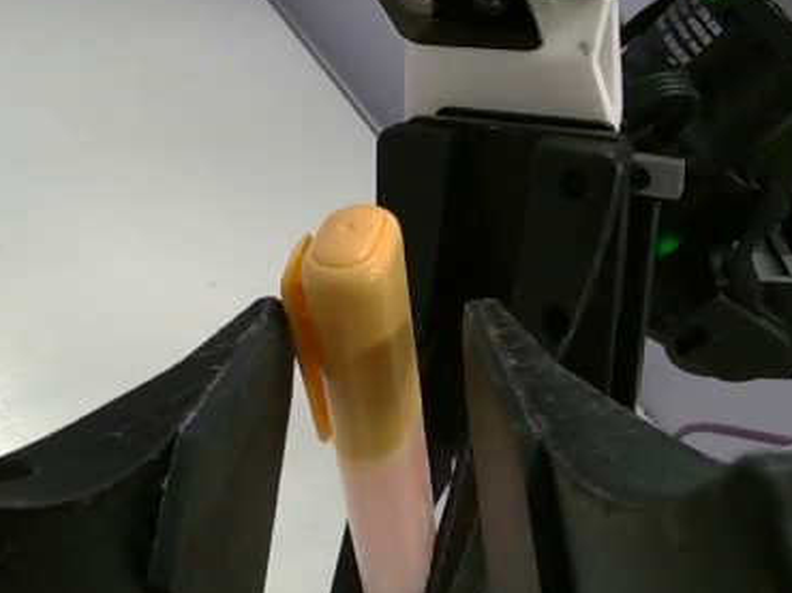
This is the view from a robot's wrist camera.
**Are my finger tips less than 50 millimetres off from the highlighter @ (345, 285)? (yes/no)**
Yes

